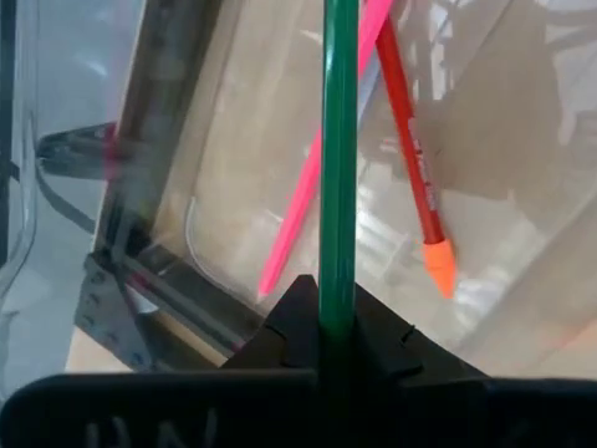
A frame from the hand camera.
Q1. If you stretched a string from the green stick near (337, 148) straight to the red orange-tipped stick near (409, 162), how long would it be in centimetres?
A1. 8.1

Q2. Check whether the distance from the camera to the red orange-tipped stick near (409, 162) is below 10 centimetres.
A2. no

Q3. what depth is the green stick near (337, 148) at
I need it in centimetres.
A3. 7.8

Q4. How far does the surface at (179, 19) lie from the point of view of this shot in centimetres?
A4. 17.0

